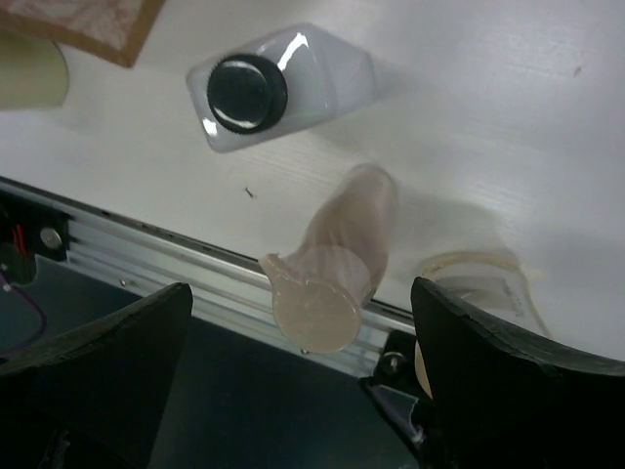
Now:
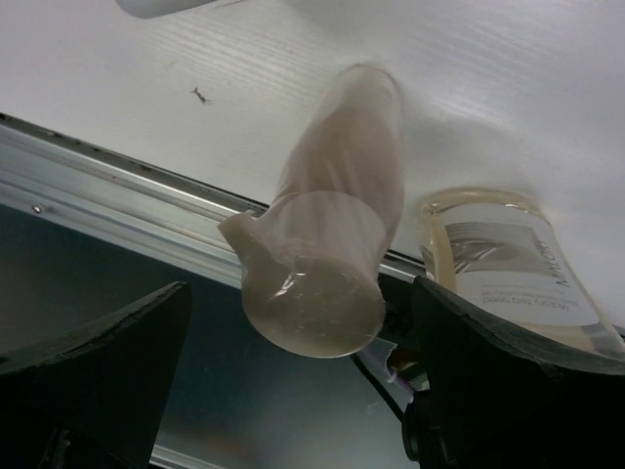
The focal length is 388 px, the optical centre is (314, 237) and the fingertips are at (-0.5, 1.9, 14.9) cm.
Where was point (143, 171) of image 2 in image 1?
[204, 250]
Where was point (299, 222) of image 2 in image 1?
[308, 262]
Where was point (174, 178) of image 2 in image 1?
[227, 255]
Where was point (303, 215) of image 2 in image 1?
[311, 258]
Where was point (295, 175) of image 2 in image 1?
[308, 236]
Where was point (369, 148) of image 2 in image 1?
[359, 218]
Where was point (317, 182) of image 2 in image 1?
[322, 240]
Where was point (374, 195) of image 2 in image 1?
[358, 246]
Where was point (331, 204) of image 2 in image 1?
[329, 252]
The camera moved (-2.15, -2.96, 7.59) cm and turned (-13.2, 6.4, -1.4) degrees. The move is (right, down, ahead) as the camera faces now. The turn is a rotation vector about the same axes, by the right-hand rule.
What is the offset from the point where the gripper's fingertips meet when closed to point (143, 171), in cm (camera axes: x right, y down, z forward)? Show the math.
In image 1: (204, 250)
Lens distortion: small
With the camera's turn undone = (204, 250) rotated by (13.2, -6.4, 1.4) degrees = (153, 155)
Shift in y = 155 - 171 = -16 px
Pixels from centre = 155 - 237 = -82 px
Depth = (focal length · move down - pixels from centre · move ahead) / shift = (388 · (-2.96) - (-82) · 7.59) / (-16) = (-1148.48 - (-622.38)) / (-16) = -526.1 / (-16) = 32.9 cm
Right of the camera ≈ -14.7 cm
Down from the camera ≈ -5.7 cm
From the fingertips = (right, down, depth) - fingertips = (-14.7, -5.7, 32.9) - (-0.5, 1.9, 14.9) = (-14.2, -7.6, 18.0) cm
Between the fingers? no
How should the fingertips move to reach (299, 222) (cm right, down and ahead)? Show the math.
In image 1: (308, 262)
Lens distortion: small
With the camera's turn undone = (308, 262) rotated by (13.2, -6.4, 1.4) degrees = (264, 171)
Shift in y = 171 - 222 = -51 px
Pixels from centre = 171 - 237 = -66 px
Depth = (focal length · move down - pixels from centre · move ahead) / shift = (388 · (-2.96) - (-66) · 7.59) / (-51) = (-1148.48 - (-500.94)) / (-51) = -647.54 / (-51) = 12.7 cm
Right of the camera = (x - centre x) · depth / focal length = (299 - 314) · 12.7 / 388 = -0.5 cm
Down from the camera = (y - centre y) · depth / focal length = (222 - 237) · 12.7 / 388 = -0.5 cm
From the fingertips = (right, down, depth) - fingertips = (-0.5, -0.5, 12.7) - (-0.5, 1.9, 14.9) = (0.0, -2.4, -2.2) cm
Between the fingers? no
